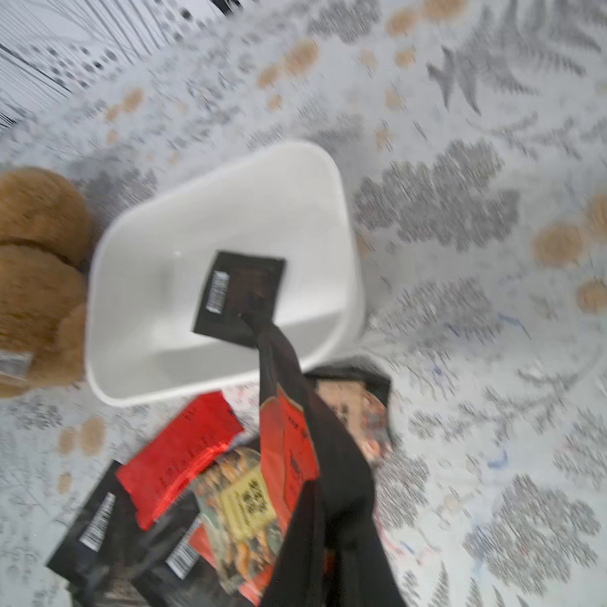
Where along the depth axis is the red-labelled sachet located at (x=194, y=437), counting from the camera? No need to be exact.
approx. 28 centimetres

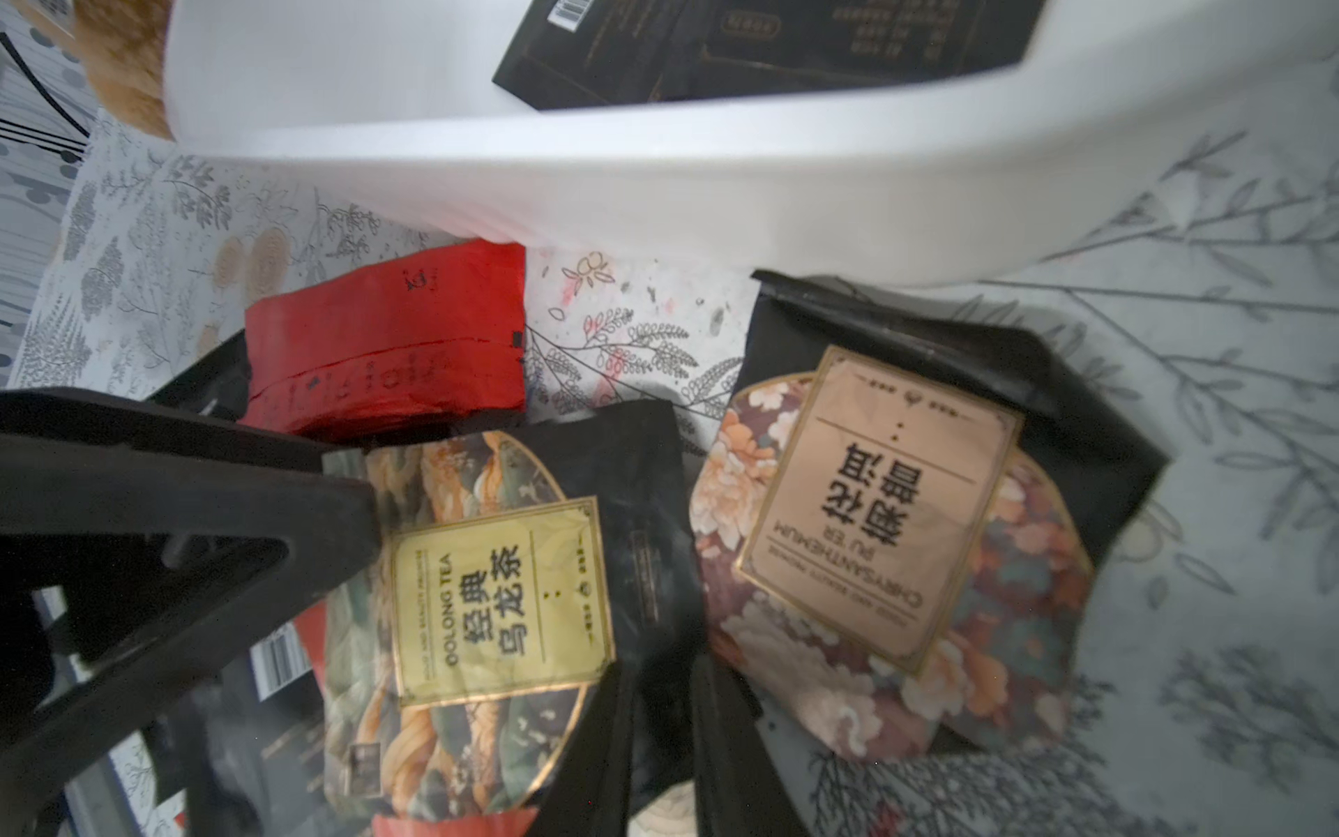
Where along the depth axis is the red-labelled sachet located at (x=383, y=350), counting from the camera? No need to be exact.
approx. 14 centimetres

